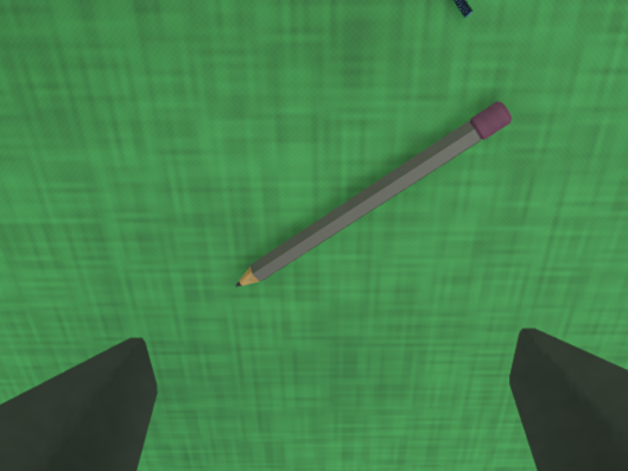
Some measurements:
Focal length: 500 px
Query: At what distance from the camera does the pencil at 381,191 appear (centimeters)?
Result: Depth: 15.4 cm.
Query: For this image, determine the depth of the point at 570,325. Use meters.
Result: Roughly 0.188 m.
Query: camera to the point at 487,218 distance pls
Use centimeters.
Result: It's about 16.6 cm away.
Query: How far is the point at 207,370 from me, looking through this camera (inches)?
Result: That's 7.9 in.
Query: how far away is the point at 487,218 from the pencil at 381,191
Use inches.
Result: The distance is about 1.6 in.
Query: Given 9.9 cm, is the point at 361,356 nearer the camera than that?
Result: No
